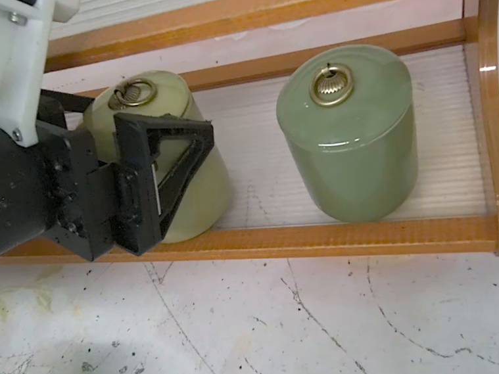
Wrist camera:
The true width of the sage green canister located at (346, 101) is 7 cm.
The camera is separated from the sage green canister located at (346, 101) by 23 cm.
